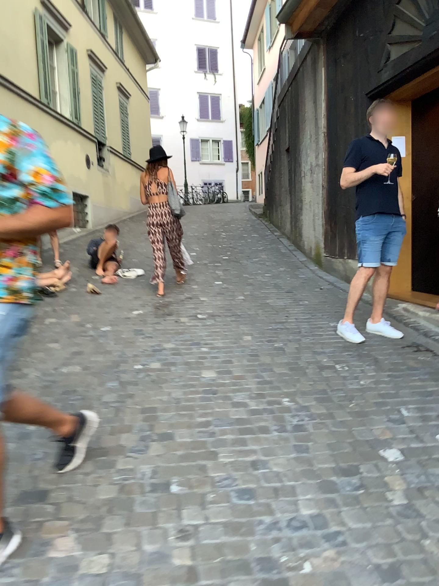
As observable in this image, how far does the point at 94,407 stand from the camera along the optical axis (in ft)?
9.18

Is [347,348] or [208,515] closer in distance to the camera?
[208,515]

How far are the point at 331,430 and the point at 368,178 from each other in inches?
84.2

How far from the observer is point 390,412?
2.71 m

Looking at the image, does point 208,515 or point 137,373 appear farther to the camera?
point 137,373

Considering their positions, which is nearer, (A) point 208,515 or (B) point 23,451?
(A) point 208,515

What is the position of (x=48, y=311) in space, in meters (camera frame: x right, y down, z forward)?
(-1.55, 0.22, 4.41)

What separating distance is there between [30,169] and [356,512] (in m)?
1.76

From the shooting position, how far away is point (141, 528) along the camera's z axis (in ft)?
5.98

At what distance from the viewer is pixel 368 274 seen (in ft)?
13.0

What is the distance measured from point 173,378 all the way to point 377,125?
8.38ft

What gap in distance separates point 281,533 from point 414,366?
2.01m

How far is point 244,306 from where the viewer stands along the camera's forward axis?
189 inches

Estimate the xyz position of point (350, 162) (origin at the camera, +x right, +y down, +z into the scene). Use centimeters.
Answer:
(106, -100, 392)

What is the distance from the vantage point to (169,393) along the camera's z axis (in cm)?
298

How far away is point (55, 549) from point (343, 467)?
1242 millimetres

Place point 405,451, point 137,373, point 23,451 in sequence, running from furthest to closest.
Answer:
point 137,373, point 405,451, point 23,451

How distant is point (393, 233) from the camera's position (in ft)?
13.0

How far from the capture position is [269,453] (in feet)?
7.59

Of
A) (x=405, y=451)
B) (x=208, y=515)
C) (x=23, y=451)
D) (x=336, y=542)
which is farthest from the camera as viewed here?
(x=405, y=451)

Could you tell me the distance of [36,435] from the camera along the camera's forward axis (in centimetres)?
231

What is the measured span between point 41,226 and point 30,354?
2.08 metres

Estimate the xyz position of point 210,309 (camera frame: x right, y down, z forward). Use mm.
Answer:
(-80, 218, 4719)
